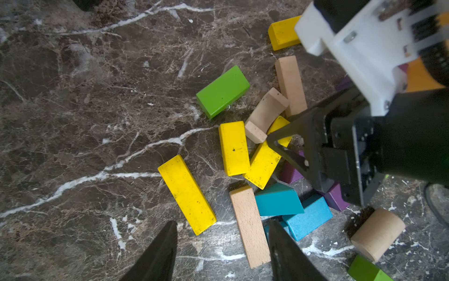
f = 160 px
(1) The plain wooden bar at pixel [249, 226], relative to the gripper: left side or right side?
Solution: right
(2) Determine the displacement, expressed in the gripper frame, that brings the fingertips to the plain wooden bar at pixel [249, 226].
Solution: right by 3.4 cm, then down by 9.0 cm, then forward by 6.6 cm
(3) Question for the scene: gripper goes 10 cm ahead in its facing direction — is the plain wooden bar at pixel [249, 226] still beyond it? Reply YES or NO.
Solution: NO
